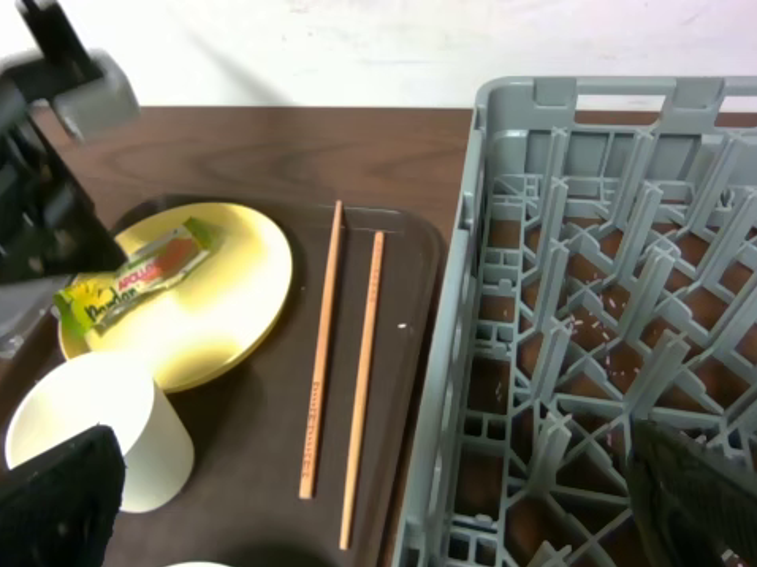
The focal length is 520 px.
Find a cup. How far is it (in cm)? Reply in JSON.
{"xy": [100, 388], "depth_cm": 28.6}
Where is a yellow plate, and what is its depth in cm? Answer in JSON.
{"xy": [195, 330], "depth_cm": 39.2}
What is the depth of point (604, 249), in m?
0.382
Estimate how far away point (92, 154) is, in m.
0.577
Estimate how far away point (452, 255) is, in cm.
27.8
